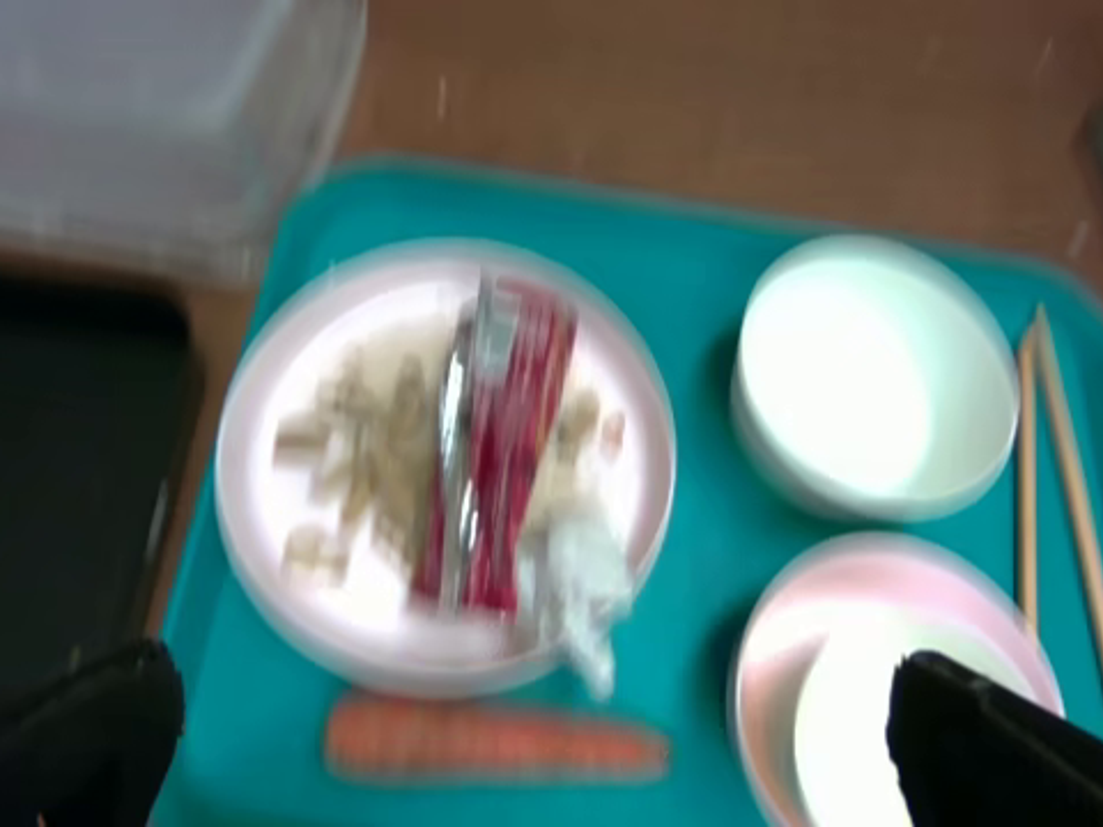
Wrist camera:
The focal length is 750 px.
[request] Let me know the length of the orange carrot near x=394, y=738. (Unit: millimetres)
[reply] 126mm, roughly.
[request] please estimate depth for the orange carrot near x=394, y=738
(Unit: millimetres)
[reply] Approximately 259mm.
[request] depth of the white bowl near x=874, y=393
(Unit: millimetres)
[reply] Depth: 353mm.
[request] What is the Euclidean distance between the orange carrot near x=394, y=738 and the white bowl near x=874, y=393? (Unit: millimetres)
[reply] approx 260mm
